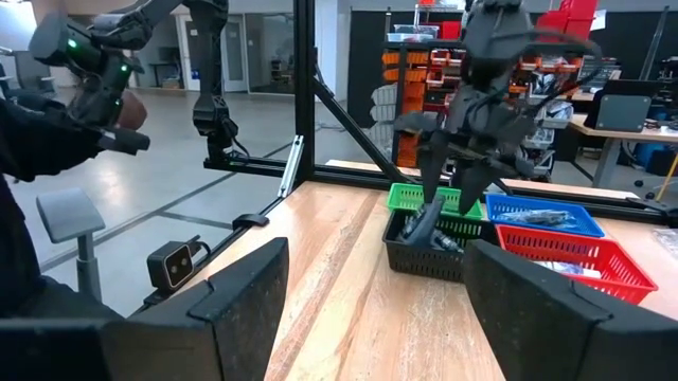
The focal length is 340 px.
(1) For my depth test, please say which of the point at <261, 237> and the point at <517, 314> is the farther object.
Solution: the point at <261, 237>
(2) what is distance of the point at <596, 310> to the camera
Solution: approximately 6.1 cm
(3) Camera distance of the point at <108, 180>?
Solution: approximately 305.7 cm
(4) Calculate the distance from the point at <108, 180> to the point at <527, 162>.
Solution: approximately 351.4 cm
